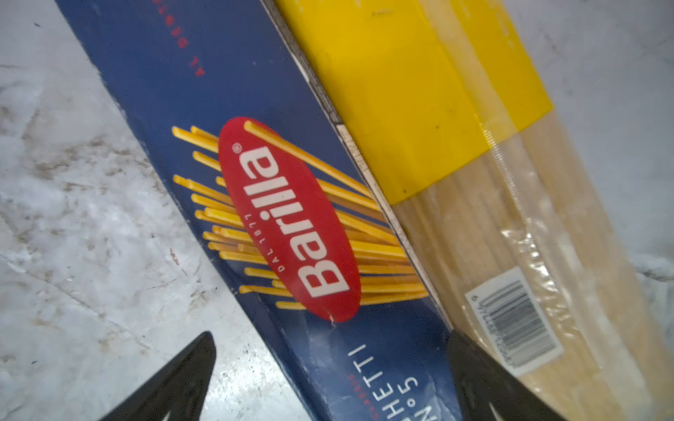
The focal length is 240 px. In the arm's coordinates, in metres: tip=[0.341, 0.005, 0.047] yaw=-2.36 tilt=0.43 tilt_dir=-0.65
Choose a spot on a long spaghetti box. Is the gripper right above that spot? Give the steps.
Long spaghetti box: pixel (255, 182)
Spot straight below the gripper: (329, 343)
Error right in the image ≈ -0.026 m
Error up in the image ≈ 0.059 m
Image right, in the arm's axes = (cos(yaw), sin(yaw)) = (cos(-2.36), sin(-2.36)) = (-0.710, -0.704)
Image up, in the arm's axes = (-sin(yaw), cos(yaw)) = (0.704, -0.710)
Move = error right · image right + error up · image up = -0.026 · (-0.710, -0.704) + 0.059 · (0.704, -0.710) = (0.060, -0.024) m
Target = tip + move = (0.341, 0.005) + (0.060, -0.024) = (0.401, -0.019) m
Length of the move = √(0.060² + (-0.024)²) = 0.065 m
Lined up (within 0.02 m)? 0.065 ≥ 0.02, so no
